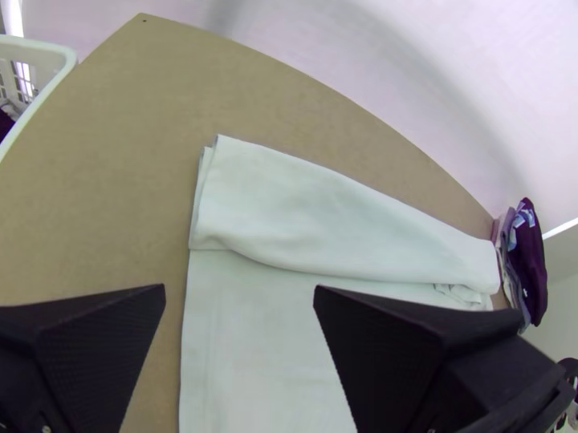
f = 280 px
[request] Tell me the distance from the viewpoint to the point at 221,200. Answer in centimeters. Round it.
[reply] ~27 cm
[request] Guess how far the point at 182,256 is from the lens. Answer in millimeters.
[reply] ~235 mm
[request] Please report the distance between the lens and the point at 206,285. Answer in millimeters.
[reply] ~235 mm
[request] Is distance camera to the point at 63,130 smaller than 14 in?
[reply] yes
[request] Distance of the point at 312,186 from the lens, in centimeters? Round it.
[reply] ~33 cm
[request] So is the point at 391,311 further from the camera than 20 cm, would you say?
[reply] no
